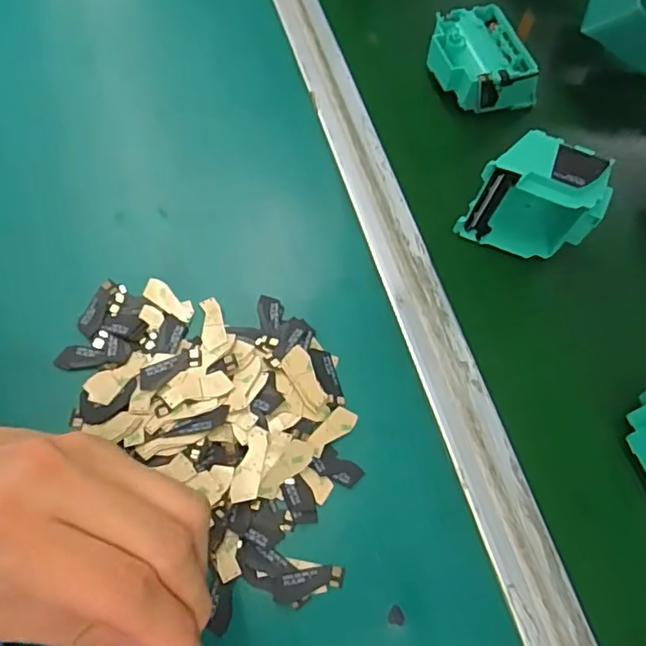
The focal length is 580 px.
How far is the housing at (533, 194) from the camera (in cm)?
38.0
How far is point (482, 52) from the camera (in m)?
0.431
